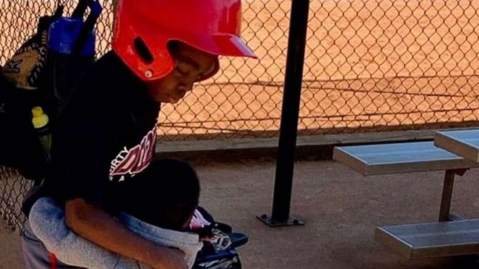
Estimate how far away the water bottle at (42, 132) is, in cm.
332.4
